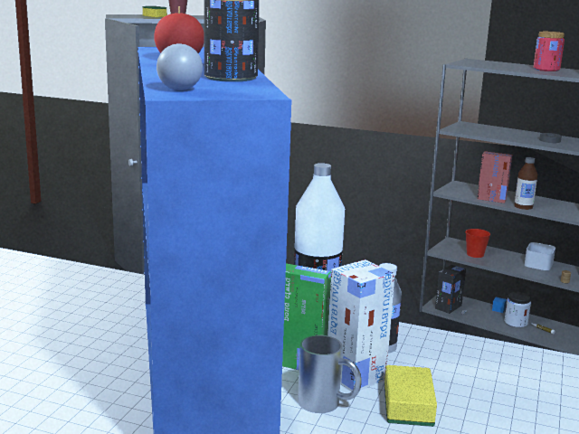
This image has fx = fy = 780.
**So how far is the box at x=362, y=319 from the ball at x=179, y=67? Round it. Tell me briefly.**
Just about 51 cm.

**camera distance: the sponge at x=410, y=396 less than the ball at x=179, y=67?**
No.

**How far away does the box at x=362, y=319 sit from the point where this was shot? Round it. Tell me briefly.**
Depth: 122 cm.

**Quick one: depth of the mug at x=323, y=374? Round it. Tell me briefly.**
The depth is 118 cm.

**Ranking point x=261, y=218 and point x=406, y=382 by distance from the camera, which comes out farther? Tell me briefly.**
Point x=406, y=382 is deeper.

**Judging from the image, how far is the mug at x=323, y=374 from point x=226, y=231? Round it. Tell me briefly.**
I'd say 33 cm.

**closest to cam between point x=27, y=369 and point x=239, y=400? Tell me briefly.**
I'd say point x=239, y=400.

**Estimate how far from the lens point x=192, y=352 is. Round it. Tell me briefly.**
102 cm or so.

